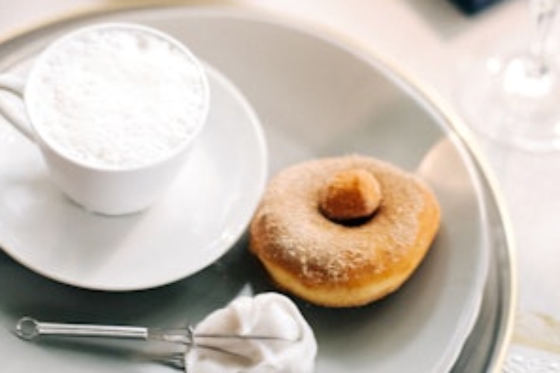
How far into the scene is the white teacup, counting from the camera? Report lengths in centimeters. Round it.
The camera is 91 cm from the white teacup.
how long is the thing, the silver serving utensil at (140,334)
Report lengths in centimeters. Round it.
That's around 13 cm.
